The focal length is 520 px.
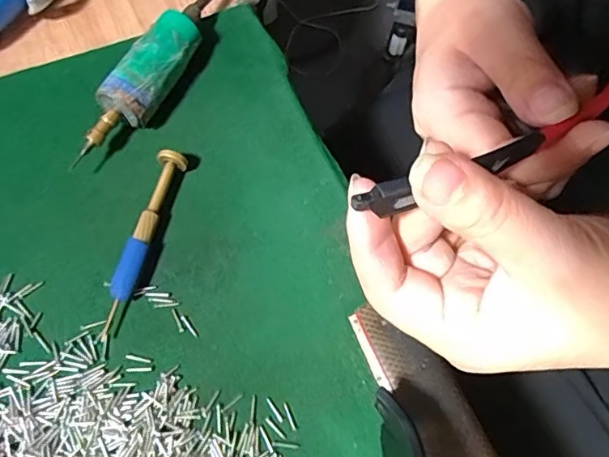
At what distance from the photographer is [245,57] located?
305 mm

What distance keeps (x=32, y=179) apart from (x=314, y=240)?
0.153 metres

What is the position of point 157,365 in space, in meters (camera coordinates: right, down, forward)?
(-0.068, 0.063, 0.238)

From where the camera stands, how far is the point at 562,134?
0.564 ft

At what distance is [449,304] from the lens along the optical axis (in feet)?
0.559

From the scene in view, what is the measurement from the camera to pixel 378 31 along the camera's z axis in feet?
4.255

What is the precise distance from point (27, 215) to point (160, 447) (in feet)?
0.446

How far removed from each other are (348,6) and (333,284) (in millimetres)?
1225

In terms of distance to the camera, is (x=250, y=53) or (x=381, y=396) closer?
(x=381, y=396)

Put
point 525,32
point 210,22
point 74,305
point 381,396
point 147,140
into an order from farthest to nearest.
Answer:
point 210,22 > point 147,140 > point 74,305 > point 381,396 > point 525,32

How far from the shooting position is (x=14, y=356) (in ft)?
0.771

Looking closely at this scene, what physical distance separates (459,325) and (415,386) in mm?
80

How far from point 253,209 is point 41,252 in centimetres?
10.8

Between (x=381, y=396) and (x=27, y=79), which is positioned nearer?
(x=381, y=396)

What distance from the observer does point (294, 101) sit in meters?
0.296

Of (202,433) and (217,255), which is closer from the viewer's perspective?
(202,433)

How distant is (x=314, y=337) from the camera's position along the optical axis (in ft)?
0.815

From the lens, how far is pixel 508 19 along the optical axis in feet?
0.637

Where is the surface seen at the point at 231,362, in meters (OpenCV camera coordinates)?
(-0.034, 0.063, 0.241)

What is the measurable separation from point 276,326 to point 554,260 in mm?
137

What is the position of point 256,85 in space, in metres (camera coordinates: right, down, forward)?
(-0.028, -0.083, 0.299)

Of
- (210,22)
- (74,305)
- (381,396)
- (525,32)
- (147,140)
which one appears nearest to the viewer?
(525,32)

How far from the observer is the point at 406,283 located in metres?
0.173
